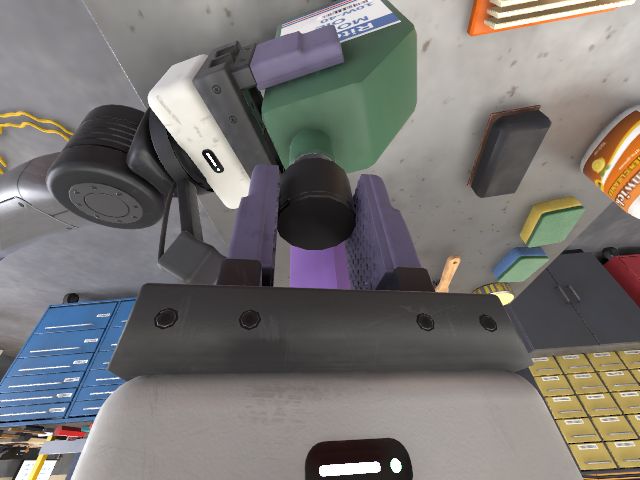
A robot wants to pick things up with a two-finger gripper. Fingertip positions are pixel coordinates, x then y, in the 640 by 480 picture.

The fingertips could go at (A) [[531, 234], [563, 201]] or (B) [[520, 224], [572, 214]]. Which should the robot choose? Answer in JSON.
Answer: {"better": "B", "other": "too_narrow"}

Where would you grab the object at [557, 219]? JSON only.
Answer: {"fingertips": [[524, 218], [581, 198]]}

